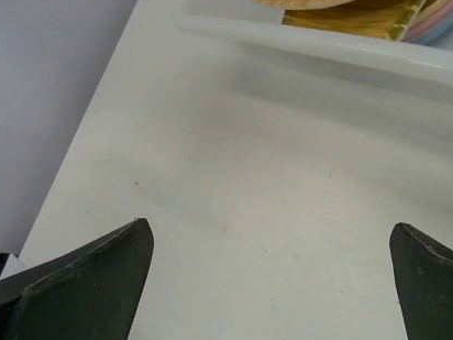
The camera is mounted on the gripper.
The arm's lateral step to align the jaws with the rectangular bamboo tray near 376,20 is 7.7 centimetres to the right.
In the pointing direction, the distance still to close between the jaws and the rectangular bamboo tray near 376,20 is 24.6 centimetres.
